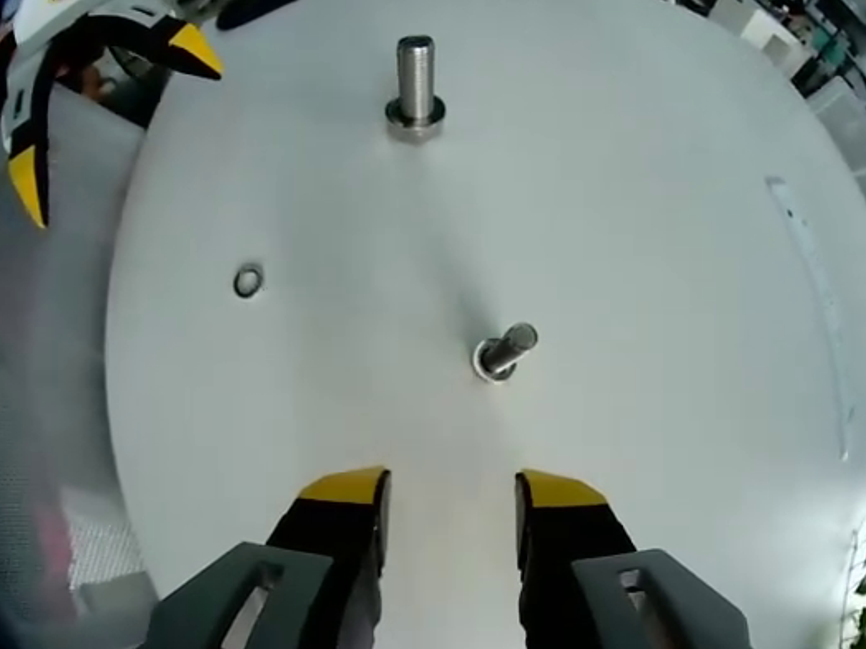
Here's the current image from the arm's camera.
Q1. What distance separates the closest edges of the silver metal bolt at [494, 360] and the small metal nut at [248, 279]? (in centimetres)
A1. 11 cm.

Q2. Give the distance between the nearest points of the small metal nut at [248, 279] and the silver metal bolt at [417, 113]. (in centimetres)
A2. 11 cm.

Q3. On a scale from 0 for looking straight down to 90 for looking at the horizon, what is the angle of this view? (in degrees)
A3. 14 degrees.

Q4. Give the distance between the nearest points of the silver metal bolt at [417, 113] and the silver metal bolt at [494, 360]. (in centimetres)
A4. 12 cm.

